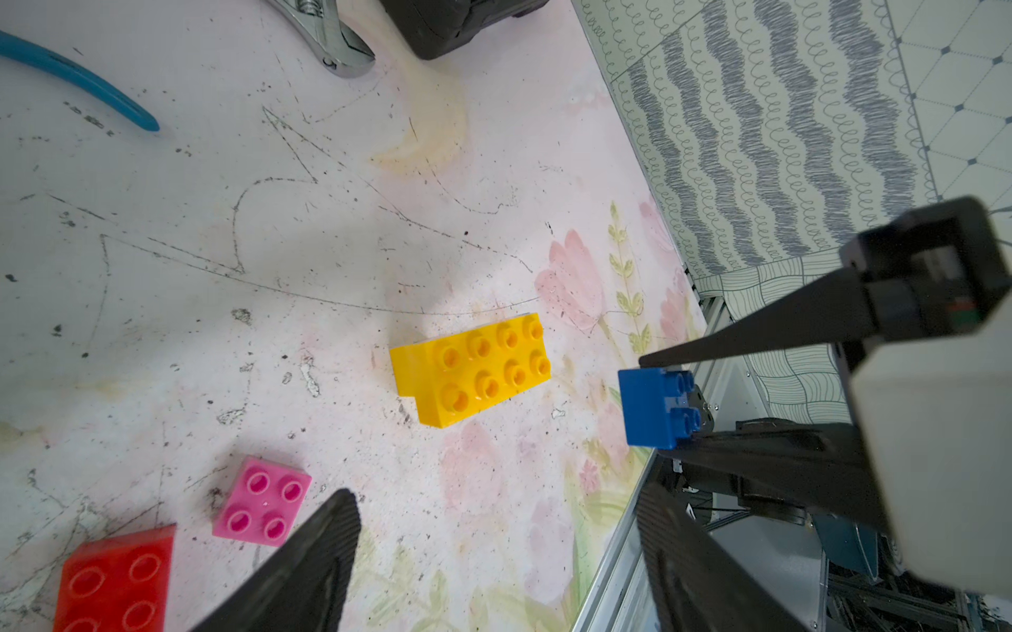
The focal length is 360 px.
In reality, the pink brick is 33 millimetres wide.
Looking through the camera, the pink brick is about 171 millimetres away.
